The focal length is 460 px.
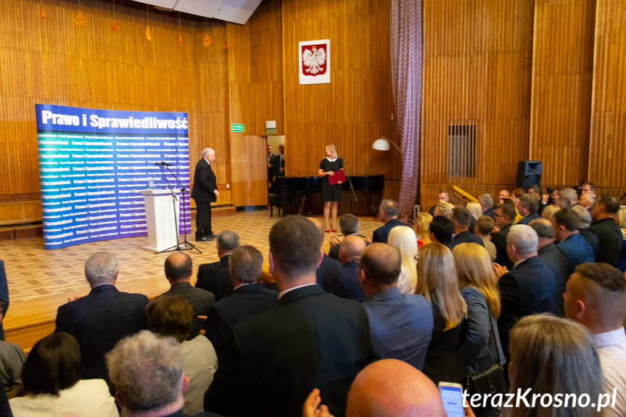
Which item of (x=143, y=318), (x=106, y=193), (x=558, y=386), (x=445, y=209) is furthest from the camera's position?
(x=106, y=193)

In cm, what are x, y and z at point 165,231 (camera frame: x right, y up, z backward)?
(-221, -35, -689)

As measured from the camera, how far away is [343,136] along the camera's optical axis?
451 inches

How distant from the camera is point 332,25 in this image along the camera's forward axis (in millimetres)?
11266

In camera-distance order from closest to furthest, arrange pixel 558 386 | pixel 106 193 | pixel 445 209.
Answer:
pixel 558 386
pixel 445 209
pixel 106 193

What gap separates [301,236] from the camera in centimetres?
155

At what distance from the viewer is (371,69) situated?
1101cm

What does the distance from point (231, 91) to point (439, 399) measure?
473 inches

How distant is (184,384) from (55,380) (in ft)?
2.55

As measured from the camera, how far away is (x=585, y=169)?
8227 millimetres

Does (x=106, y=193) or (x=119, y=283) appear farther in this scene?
(x=106, y=193)

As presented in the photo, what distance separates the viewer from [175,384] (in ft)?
4.19

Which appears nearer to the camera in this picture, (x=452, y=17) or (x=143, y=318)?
(x=143, y=318)

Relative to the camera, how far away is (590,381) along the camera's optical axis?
46.3 inches

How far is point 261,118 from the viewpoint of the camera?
1247 cm

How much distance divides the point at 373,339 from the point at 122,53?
10589mm

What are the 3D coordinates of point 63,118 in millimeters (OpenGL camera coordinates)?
(-3981, 1435, -7320)

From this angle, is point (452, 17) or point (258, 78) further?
point (258, 78)

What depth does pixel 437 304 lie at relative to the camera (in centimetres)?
225

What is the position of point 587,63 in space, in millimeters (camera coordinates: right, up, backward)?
(4859, 2564, -8109)

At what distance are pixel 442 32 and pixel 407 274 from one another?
309 inches

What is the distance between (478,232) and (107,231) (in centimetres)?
631

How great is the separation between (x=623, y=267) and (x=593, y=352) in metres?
3.65
